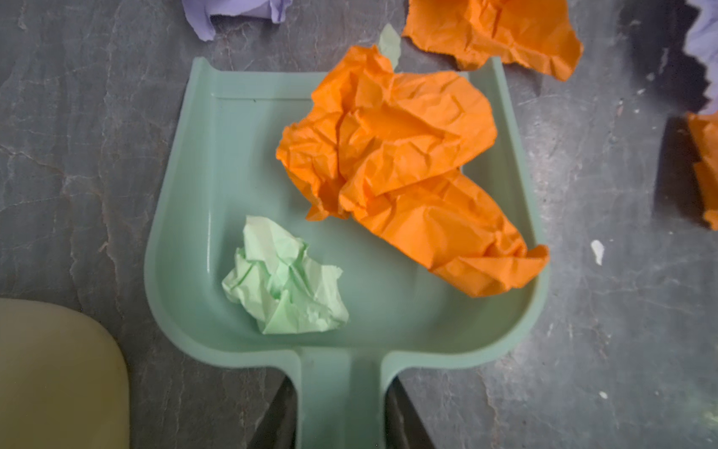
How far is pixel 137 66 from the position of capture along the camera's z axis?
0.490ft

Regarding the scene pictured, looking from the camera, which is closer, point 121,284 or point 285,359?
point 285,359

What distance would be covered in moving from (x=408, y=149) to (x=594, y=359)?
0.137 metres

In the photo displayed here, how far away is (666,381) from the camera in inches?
5.79

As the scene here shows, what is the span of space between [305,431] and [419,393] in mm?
93

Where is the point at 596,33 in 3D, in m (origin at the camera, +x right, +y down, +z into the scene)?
(0.123, -0.093, 0.155)

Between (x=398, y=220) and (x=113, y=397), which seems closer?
(x=398, y=220)

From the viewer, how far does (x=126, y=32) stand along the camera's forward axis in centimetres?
15.0

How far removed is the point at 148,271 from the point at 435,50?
0.527ft

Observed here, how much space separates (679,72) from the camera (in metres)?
0.155

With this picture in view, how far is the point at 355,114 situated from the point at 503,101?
6.6 centimetres

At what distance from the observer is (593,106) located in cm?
15.3

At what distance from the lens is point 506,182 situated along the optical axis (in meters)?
0.118

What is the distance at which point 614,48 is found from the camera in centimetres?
15.5

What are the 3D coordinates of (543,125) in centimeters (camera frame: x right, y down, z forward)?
(9.4, -4.8, 15.2)

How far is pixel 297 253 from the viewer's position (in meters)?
0.124

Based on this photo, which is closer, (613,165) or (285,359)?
(285,359)

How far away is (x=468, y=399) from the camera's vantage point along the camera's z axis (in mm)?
145

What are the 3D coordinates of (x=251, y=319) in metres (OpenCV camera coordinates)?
(-0.047, 0.039, 0.122)

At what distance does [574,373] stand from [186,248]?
0.619 feet

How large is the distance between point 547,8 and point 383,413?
183 millimetres
